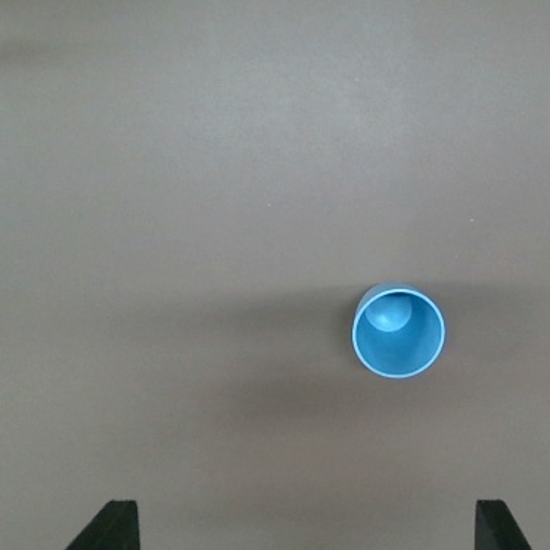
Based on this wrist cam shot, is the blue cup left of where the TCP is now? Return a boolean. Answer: false
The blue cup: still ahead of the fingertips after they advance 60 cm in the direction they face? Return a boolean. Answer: false
